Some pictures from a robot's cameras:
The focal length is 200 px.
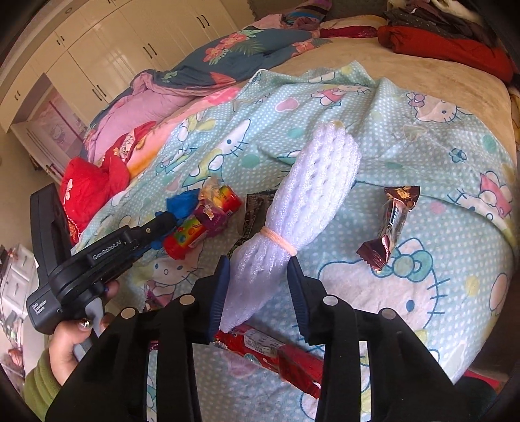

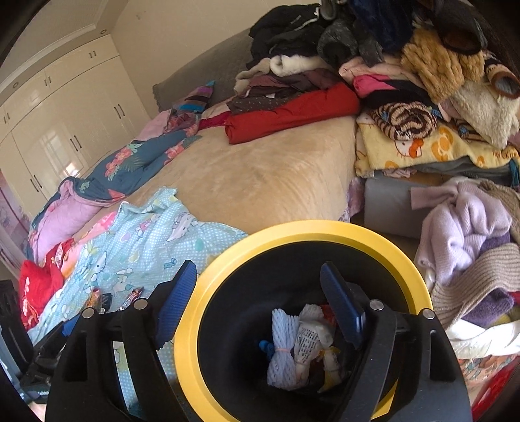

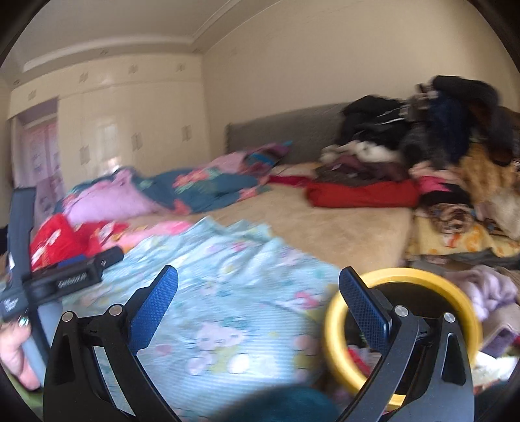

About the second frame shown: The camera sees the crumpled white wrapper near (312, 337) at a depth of 273 mm.
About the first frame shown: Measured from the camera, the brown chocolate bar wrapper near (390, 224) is 110 mm away.
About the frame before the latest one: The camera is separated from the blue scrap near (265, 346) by 317 mm.
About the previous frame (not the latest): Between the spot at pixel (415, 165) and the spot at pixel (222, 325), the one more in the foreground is the spot at pixel (222, 325).
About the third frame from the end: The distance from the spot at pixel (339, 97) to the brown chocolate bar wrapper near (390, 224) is 228 mm.
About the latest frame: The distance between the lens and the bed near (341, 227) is 607 mm.
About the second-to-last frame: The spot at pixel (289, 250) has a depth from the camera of 261 mm.
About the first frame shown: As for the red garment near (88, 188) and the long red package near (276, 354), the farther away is the red garment.
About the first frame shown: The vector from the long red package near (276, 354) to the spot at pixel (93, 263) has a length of 133 mm.
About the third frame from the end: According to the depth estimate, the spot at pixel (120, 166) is 410 mm from the camera.
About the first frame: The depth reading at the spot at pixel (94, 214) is 381 mm.
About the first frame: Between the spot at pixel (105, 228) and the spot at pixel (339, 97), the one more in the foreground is the spot at pixel (339, 97).
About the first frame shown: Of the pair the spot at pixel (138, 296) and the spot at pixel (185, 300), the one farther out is the spot at pixel (138, 296).
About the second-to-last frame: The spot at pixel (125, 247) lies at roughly 425 mm from the camera.
